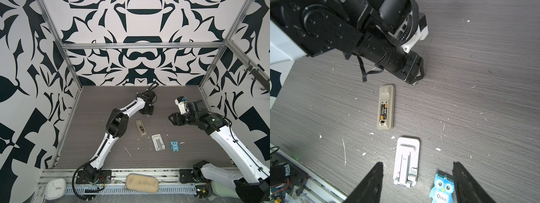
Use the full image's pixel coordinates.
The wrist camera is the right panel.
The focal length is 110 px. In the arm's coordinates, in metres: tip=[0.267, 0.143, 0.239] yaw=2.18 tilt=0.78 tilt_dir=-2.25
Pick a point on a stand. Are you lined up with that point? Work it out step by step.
Stand: pixel (406, 154)
Spot straight below the gripper: (440, 145)
Gap right in the image ~ -0.086 m
Gap up in the image ~ -0.020 m
Image right, in the arm's axes = (cos(yaw), sin(yaw)) = (cos(2.18), sin(2.18)) = (-0.572, 0.820)
Image up, in the arm's axes = (-sin(yaw), cos(yaw)) = (-0.820, -0.572)
Move = gap right * image right + gap up * image up = -0.086 * (-0.572, 0.820) + (-0.020) * (-0.820, -0.572) = (0.066, -0.059) m
New position = tip + move = (0.267, 0.143) + (0.066, -0.059) = (0.333, 0.084) m
Distance to move = sqrt(0.066**2 + (-0.059)**2) = 0.089 m
Lined up (within 0.02 m)? 0.089 >= 0.02, so no
